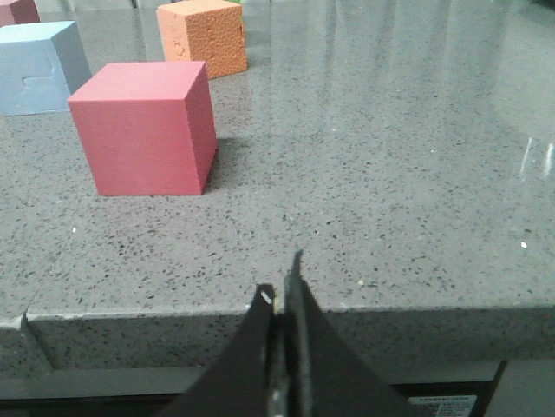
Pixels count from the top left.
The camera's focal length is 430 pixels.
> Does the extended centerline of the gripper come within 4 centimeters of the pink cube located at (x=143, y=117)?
No.
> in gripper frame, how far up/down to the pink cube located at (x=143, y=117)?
3.1 centimeters up.
